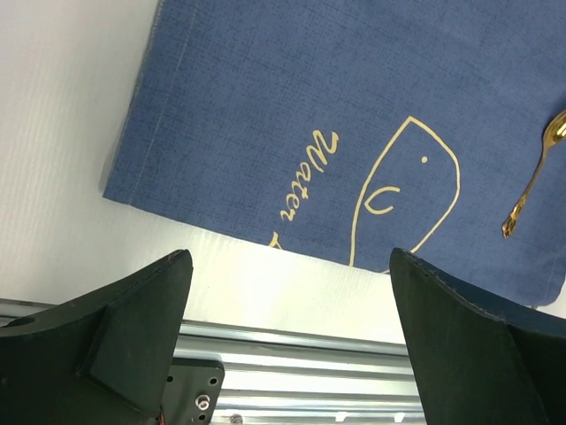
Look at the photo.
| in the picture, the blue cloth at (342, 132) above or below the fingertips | above |
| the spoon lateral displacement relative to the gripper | 294 millimetres right |
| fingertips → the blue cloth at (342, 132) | 182 millimetres |
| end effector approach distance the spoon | 231 millimetres |
